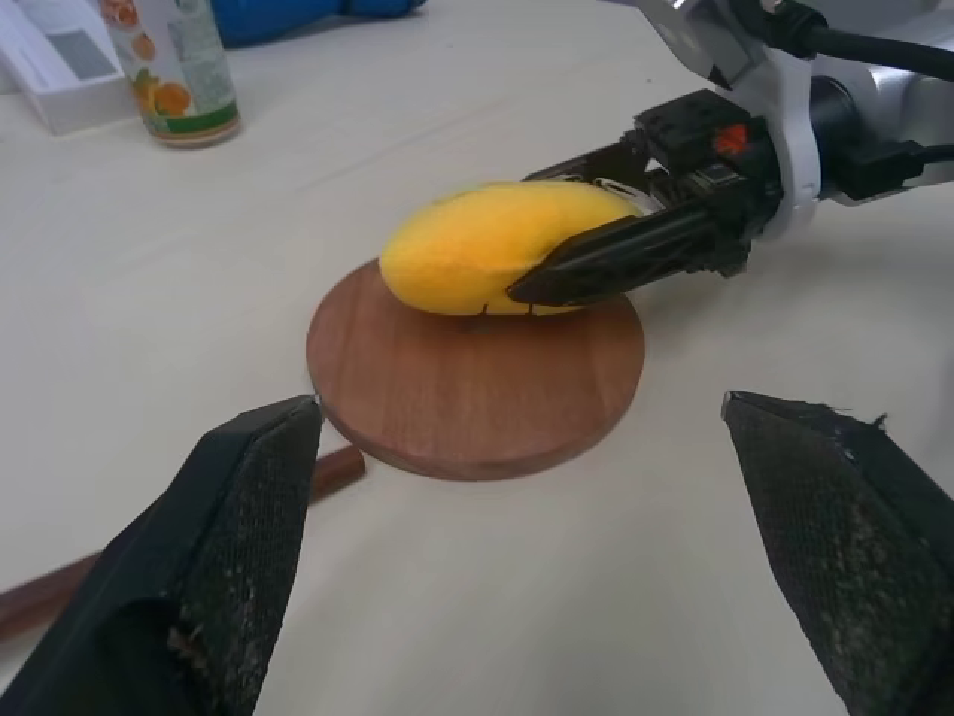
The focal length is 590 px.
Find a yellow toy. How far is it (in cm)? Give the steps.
Pixel: (452, 261)
Opposite edges: (509, 184), (509, 313)
Size in the image = 313 - 184 = 129 px
Physical size ≈ 4.8 cm
Distance = focal length × physical size / size in the image = 590 × 4.8 / 129 = 22.0 cm
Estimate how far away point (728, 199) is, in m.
0.197
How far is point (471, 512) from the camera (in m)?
0.194
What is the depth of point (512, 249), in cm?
20.9
